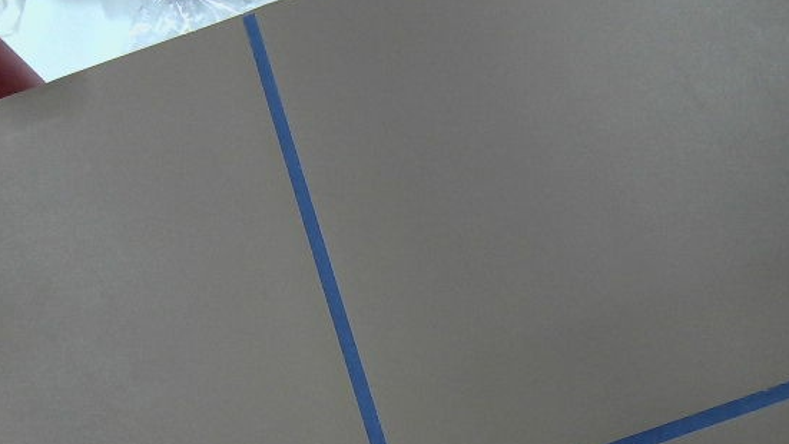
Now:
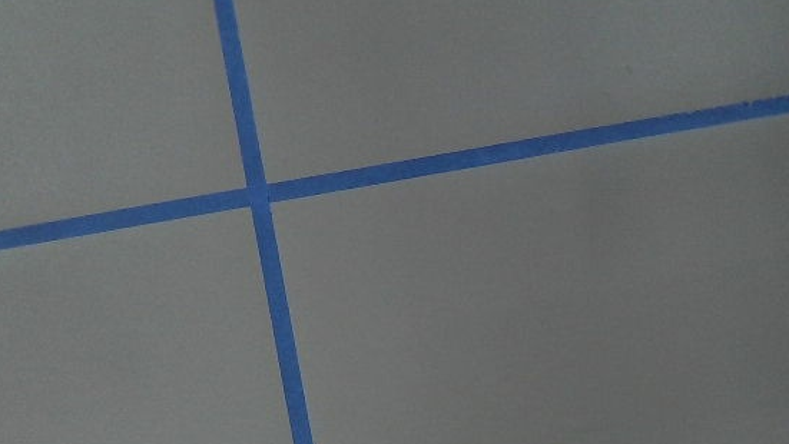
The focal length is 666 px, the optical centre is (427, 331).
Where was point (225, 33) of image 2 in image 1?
[358, 390]
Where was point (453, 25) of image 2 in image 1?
[542, 351]
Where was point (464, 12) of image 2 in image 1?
[550, 339]
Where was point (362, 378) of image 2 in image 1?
out of view
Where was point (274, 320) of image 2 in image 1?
out of view
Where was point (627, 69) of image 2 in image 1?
[700, 362]
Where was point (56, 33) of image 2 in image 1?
[226, 412]
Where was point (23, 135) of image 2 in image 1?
out of view
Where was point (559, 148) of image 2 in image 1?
[655, 440]
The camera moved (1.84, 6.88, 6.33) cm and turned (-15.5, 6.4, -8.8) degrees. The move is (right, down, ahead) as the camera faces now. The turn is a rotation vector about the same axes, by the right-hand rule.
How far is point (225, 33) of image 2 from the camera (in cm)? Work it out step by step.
Same point in image 1: (358, 390)
Lens distortion: small
Without the rotation = (358, 390) rotated by (15.5, -6.4, 8.8) degrees = (285, 191)
Parallax in y = 191 - 33 = 158 px
Pixels from centre = 191 - 331 = -140 px
Depth = (focal length * move down - pixels from centre * move ahead) / parallax = (666 * 6.88 - (-140) * 6.33) / 158 = (4582.08 - (-886.2)) / 158 = 5468.28 / 158 = 34.6 cm
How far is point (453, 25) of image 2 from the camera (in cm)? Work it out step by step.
Same point in image 1: (542, 351)
Lens distortion: small
Without the rotation = (542, 351) rotated by (15.5, -6.4, 8.8) degrees = (478, 181)
Parallax in y = 181 - 25 = 156 px
Pixels from centre = 181 - 331 = -150 px
Depth = (focal length * move down - pixels from centre * move ahead) / parallax = (666 * 6.88 - (-150) * 6.33) / 156 = (4582.08 - (-949.5)) / 156 = 5531.58 / 156 = 35.5 cm
